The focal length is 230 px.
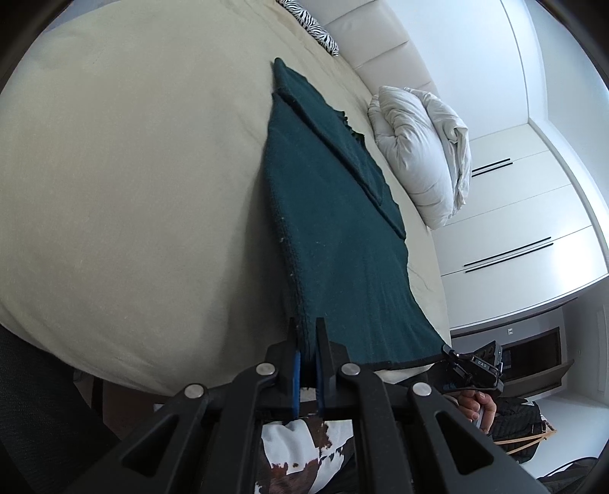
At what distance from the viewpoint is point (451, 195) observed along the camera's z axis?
0.89 meters

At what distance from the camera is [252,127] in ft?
0.69

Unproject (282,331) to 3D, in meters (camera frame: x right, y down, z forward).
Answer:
(-0.017, 0.053, 0.173)

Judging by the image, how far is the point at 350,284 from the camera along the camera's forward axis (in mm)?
271

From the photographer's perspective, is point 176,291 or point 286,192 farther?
point 286,192

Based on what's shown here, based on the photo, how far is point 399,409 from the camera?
0.197 feet

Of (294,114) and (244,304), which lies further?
(294,114)

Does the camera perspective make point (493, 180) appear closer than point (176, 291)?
No

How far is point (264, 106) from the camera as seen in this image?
23.8 centimetres

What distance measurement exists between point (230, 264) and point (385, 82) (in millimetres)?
2024

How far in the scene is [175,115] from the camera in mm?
138

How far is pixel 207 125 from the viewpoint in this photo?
0.16m

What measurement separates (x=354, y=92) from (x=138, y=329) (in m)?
1.27

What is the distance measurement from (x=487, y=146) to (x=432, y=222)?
1.89 metres

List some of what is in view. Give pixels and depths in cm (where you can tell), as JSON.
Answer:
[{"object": "headboard", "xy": [373, 41]}, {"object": "bed", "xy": [133, 171], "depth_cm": 10.8}, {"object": "green cloth", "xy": [327, 227], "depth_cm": 26.2}]

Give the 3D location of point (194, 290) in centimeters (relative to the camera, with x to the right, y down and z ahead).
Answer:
(-6.6, 1.7, 12.8)

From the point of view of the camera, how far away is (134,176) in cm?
10.8

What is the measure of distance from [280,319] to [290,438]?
168mm
